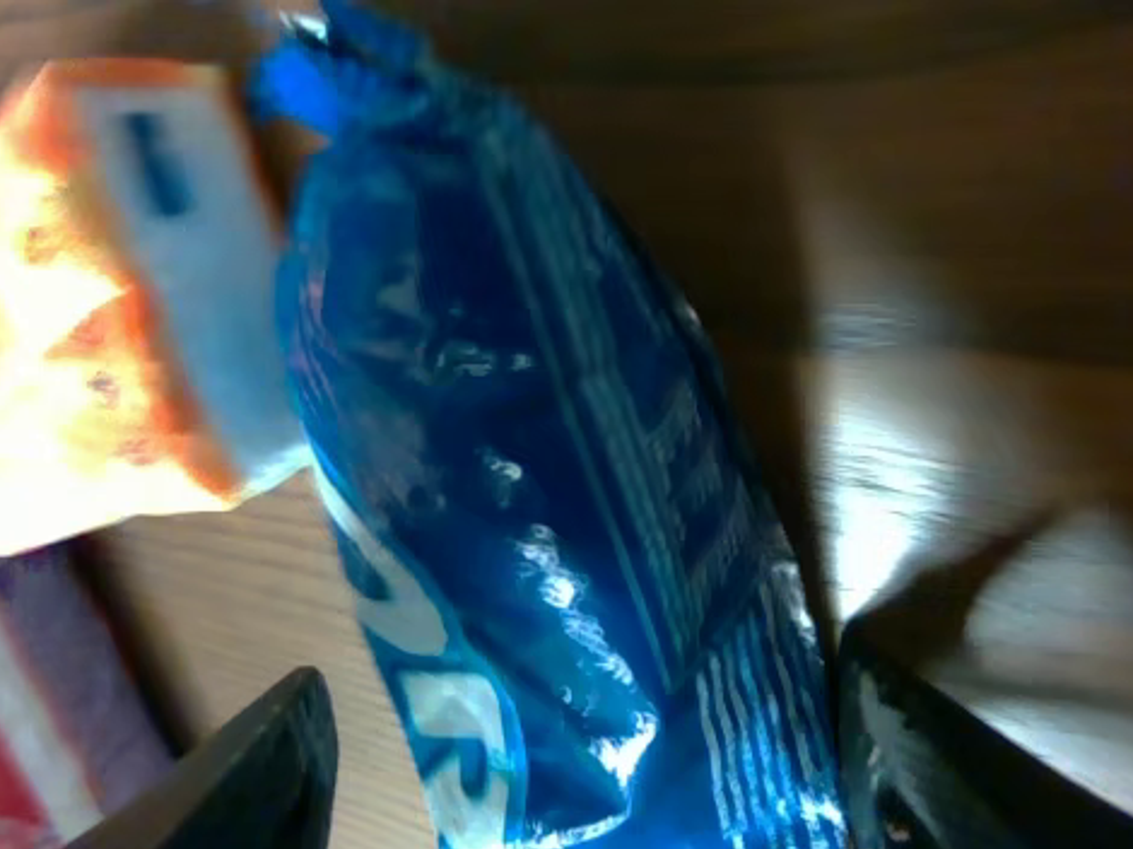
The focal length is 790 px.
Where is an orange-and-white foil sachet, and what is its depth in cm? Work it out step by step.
Pixel: (63, 293)
Opposite edges: (6, 97), (148, 512)
Span in pixels = sqrt((148 - 6)^2 + (512 - 97)^2) = 439 px
Physical span: about 5.0 cm
Depth = focal length * physical span / span in pixels = 790 * 5.0 / 439 = 9.0 cm
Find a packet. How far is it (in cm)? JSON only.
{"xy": [572, 568], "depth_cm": 7.2}
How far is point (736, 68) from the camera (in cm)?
7.1
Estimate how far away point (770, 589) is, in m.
0.084
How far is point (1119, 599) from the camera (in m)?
0.075
